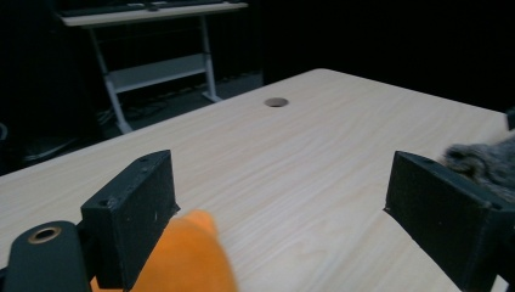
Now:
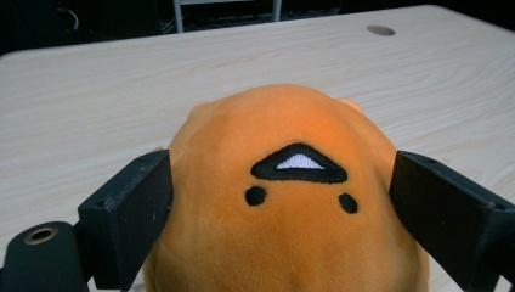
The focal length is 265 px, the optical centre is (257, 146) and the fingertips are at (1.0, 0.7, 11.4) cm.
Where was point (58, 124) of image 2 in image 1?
out of view
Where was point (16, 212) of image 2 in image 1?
out of view
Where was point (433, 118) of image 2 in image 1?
[314, 182]
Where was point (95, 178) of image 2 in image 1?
out of view
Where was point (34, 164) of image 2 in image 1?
out of view
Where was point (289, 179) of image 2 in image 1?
out of view
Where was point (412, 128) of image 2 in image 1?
[296, 197]
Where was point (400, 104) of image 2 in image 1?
[287, 174]
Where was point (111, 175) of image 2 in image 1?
out of view
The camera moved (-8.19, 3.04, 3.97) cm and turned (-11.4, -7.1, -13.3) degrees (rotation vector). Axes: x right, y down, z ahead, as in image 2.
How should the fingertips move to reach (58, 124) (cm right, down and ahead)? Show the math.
Match in image 1: out of view, so can't triangulate
Depth by eye ≈ 24.0 cm
Right of the camera ≈ -18.2 cm
Down from the camera ≈ -2.0 cm
Offset = (right, down, depth) - fingertips = (-18.2, -2.0, 24.0) - (1.0, 0.7, 11.4) = (-19.2, -2.7, 12.6) cm
Between the fingers? no
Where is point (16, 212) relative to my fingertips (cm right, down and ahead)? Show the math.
Match in image 1: out of view, so can't triangulate
Depth by eye ≈ 17.7 cm
Right of the camera ≈ -16.3 cm
Down from the camera ≈ 4.5 cm
Offset = (right, down, depth) - fingertips = (-16.3, 4.5, 17.7) - (1.0, 0.7, 11.4) = (-17.3, 3.8, 6.3) cm
Between the fingers? no
